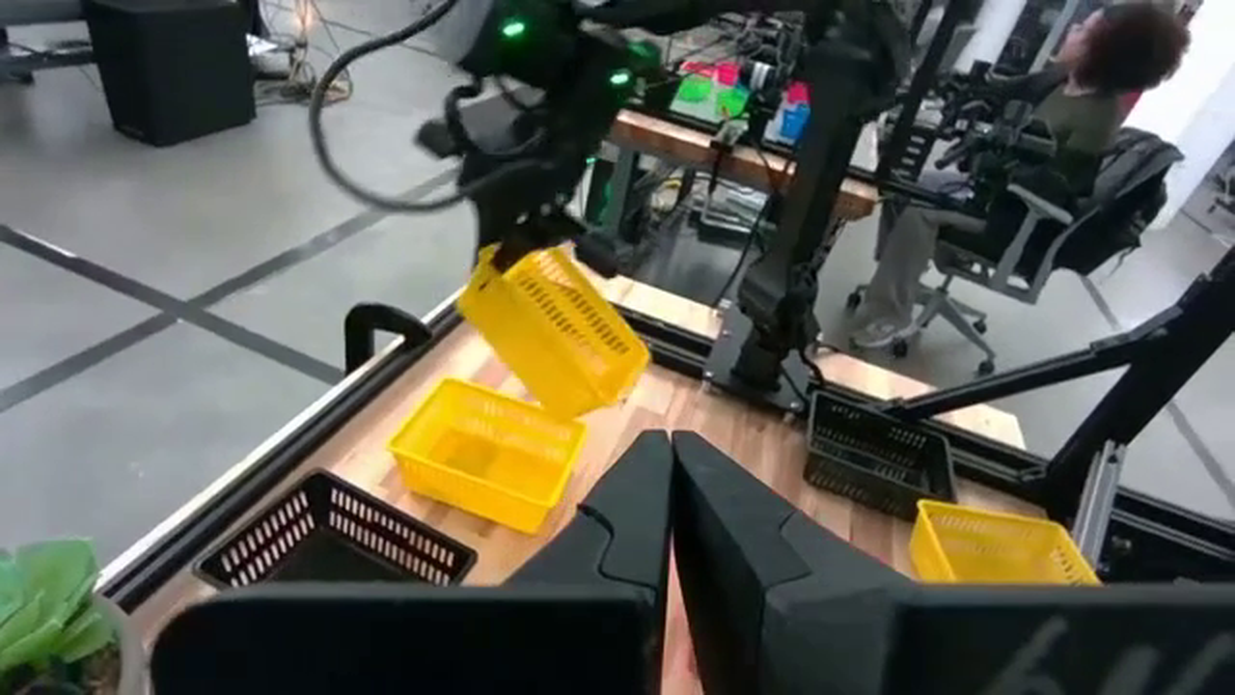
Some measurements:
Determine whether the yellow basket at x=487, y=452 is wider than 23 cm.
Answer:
No
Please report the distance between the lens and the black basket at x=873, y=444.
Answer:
Approximately 73.4 cm
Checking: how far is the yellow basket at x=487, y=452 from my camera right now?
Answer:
Approximately 60.6 cm
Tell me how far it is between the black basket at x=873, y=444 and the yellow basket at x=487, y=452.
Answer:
Approximately 44.6 cm
